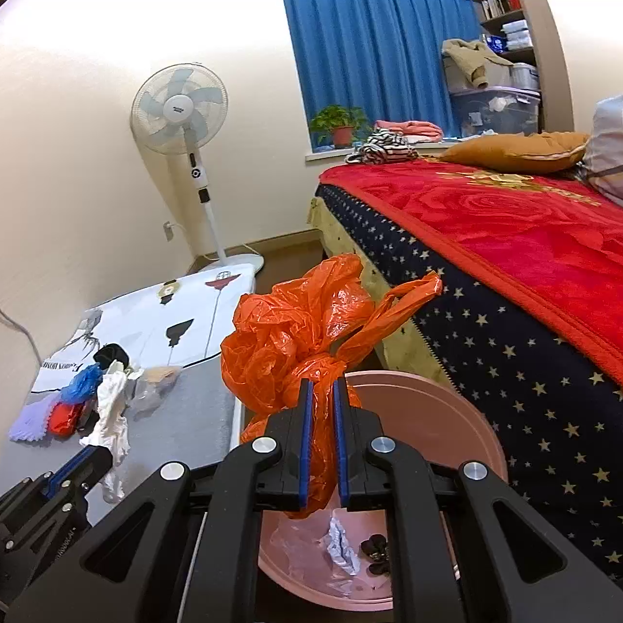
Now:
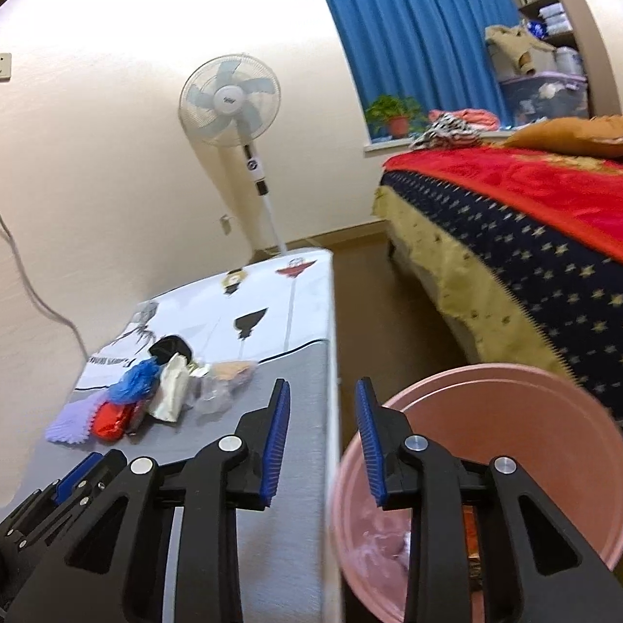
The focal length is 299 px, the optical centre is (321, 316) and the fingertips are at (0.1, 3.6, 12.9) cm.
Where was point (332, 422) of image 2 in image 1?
[236, 418]
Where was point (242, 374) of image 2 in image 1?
[168, 377]
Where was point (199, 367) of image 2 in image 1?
[134, 371]
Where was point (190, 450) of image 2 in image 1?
[128, 441]
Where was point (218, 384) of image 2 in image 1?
[148, 385]
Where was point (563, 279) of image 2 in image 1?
[442, 299]
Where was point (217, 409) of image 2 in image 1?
[148, 406]
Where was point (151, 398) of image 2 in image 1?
[96, 398]
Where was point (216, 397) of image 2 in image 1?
[147, 397]
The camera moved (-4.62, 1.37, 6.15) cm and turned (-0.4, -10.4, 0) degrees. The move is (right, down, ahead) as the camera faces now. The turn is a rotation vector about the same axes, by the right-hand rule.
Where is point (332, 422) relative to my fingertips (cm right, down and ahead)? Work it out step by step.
In image 1: (236, 418)
Lens distortion: too large to triangulate
Estimated depth ≈ 25.4 cm
Right of the camera ≈ 1.0 cm
Down from the camera ≈ 9.4 cm
From the fingertips = (right, down, depth) - fingertips = (1.0, 9.4, 25.4) - (0.1, 3.6, 12.9) = (0.9, 5.8, 12.5) cm
If I closed now, would that point be between the fingertips? no
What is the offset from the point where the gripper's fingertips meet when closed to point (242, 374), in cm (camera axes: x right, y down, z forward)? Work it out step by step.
In image 1: (168, 377)
Lens distortion: too large to triangulate
Estimated depth ≈ 32.3 cm
Right of the camera ≈ -8.9 cm
Down from the camera ≈ 6.4 cm
From the fingertips = (right, down, depth) - fingertips = (-8.9, 6.4, 32.3) - (0.1, 3.6, 12.9) = (-9.0, 2.8, 19.4) cm
If I closed now, would that point be between the fingertips? no
